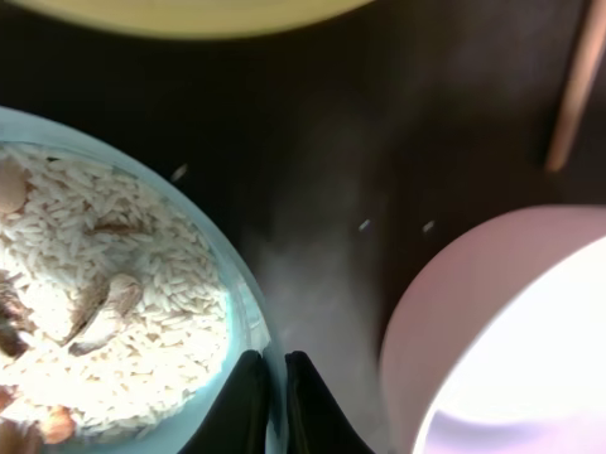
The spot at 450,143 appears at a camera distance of 5 in.
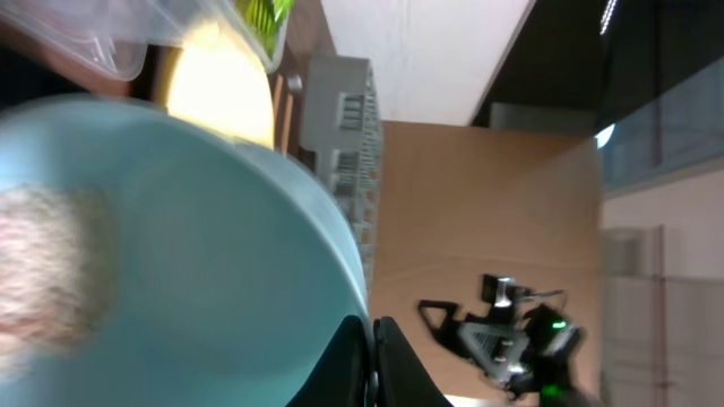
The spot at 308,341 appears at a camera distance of 5 in.
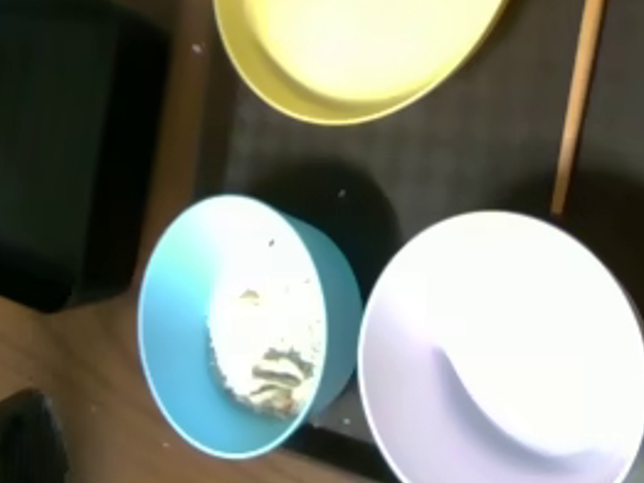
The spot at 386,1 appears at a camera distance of 15 in.
